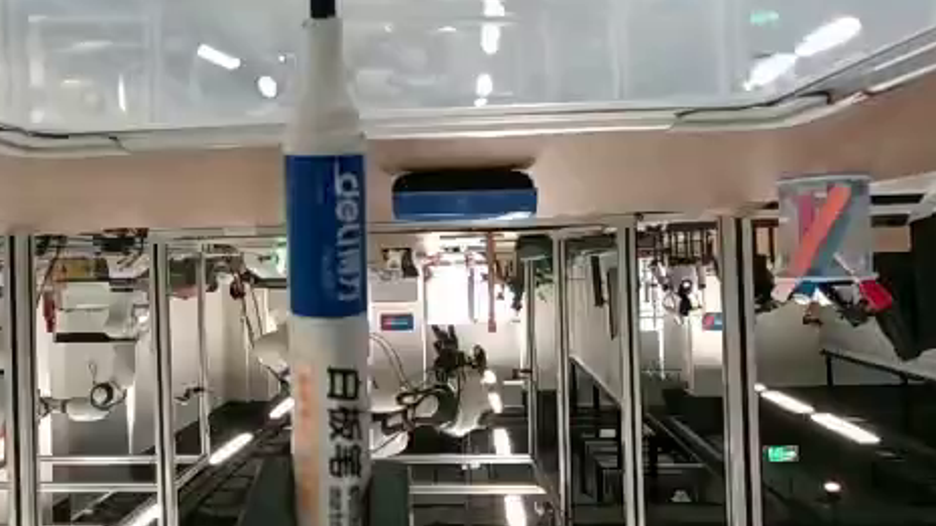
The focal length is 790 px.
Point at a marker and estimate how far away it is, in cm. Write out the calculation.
Pixel: (323, 357)
Edge pixels: (289, 339), (368, 338)
Size in pixels = √((368 − 289)² + (339 − 338)²) = 79 px
Physical size ≈ 1.3 cm
Depth = focal length × physical size ÷ size in pixels = 790 × 1.3 ÷ 79 = 13.0 cm
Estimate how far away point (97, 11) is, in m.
0.157
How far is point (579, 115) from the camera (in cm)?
28.8
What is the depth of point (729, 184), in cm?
72.5
